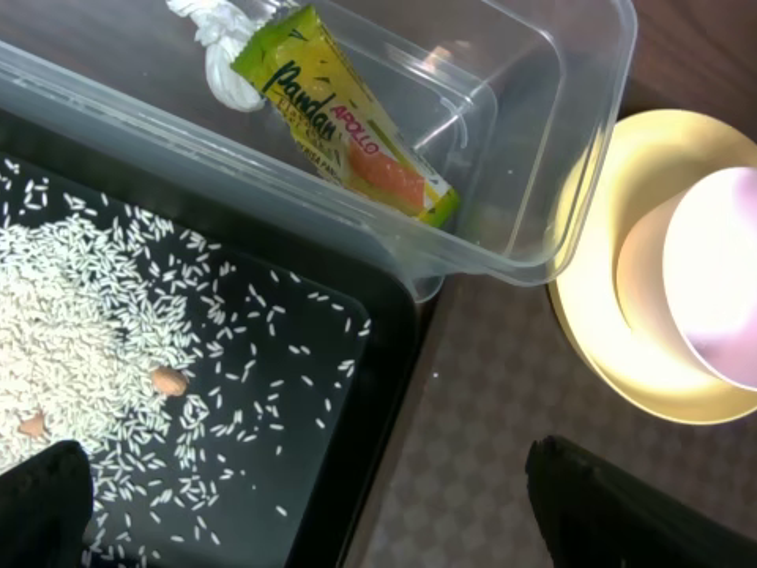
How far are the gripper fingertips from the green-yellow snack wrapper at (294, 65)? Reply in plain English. About 7.5 inches.
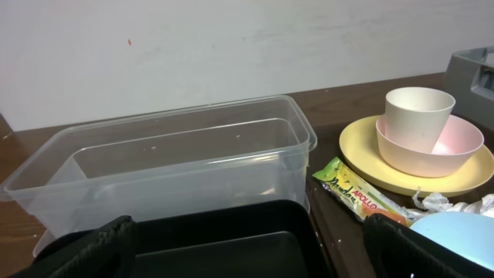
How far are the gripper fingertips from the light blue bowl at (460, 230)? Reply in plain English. About 9.0 inches.
